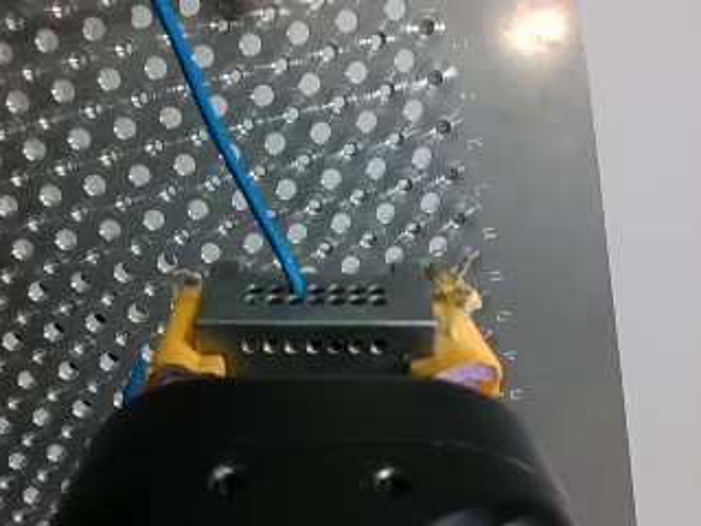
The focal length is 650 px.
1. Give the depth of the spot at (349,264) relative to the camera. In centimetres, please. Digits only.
29.8
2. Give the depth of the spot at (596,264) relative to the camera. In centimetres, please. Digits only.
30.4
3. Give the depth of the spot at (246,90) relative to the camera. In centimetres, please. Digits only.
27.4
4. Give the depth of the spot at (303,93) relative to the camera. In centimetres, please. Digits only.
27.6
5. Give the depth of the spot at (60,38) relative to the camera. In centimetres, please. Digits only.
26.4
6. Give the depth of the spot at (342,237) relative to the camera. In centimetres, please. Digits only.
29.4
